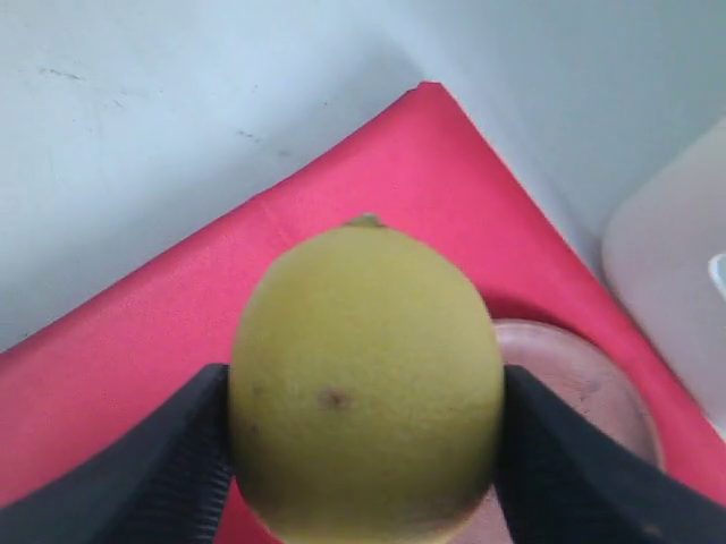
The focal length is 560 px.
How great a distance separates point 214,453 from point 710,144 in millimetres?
233

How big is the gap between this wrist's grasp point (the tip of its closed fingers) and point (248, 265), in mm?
199

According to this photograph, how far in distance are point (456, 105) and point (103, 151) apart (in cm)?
21.2

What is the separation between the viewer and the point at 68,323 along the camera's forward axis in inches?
11.51

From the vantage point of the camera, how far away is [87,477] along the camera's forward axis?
0.07 meters

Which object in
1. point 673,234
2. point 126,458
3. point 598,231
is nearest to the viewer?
point 126,458

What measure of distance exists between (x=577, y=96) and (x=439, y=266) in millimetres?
297

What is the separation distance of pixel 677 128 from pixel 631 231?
0.368 ft

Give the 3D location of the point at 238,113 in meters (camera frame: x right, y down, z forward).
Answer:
(-0.075, -0.084, 0.347)

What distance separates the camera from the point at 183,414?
0.09 m

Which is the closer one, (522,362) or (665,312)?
(665,312)

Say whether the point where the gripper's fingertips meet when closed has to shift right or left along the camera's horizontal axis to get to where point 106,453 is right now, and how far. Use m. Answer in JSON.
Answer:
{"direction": "left", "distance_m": 0.038}

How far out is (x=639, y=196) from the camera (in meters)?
0.29

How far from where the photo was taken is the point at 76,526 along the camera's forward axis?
63mm

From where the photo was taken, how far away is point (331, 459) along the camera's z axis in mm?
92

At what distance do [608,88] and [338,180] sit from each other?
0.19m

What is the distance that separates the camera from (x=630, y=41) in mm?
372

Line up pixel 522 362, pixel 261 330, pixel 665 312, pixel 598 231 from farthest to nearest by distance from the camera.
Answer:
pixel 598 231
pixel 522 362
pixel 665 312
pixel 261 330

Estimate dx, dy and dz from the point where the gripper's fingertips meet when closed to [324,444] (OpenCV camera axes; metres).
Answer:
(-0.007, -0.002, -0.028)

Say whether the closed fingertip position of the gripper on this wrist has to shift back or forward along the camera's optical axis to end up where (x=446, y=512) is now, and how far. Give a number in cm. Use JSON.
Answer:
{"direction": "back", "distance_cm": 2.5}

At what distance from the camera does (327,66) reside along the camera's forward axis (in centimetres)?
35.9

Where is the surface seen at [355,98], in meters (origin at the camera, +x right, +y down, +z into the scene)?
(-0.003, -0.096, 0.354)

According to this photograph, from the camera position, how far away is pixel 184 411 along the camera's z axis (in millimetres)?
93

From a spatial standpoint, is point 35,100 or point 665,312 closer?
point 665,312

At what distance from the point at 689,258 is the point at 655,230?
26mm

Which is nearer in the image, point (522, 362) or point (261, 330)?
point (261, 330)

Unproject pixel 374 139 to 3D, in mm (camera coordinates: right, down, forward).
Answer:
(8, -64, 324)
